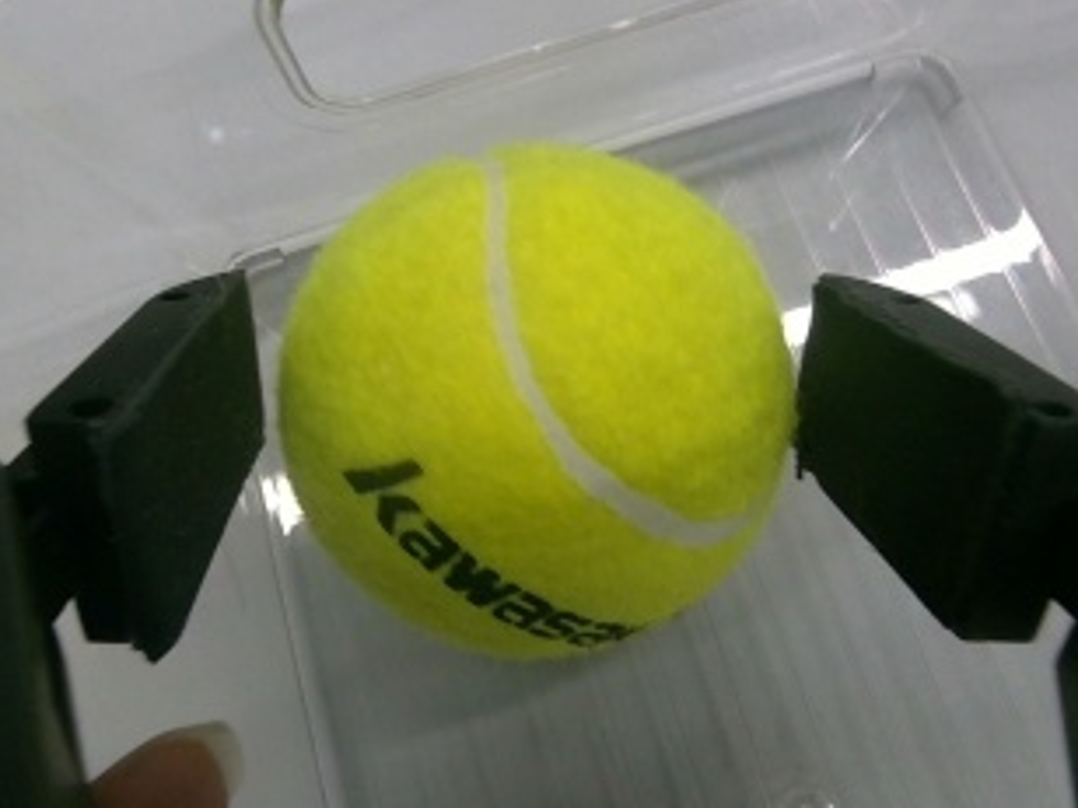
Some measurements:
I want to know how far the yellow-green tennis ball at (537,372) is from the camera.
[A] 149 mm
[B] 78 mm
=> [B] 78 mm
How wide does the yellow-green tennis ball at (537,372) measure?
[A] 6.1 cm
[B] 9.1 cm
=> [A] 6.1 cm
